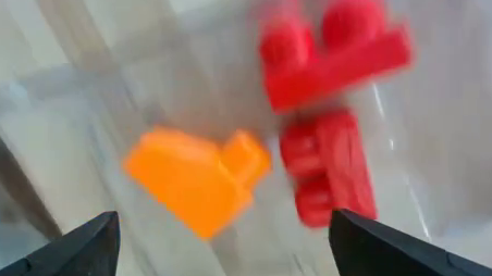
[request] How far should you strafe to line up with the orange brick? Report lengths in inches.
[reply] 0.5 to the left
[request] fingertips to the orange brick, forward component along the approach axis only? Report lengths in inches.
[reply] 3.0
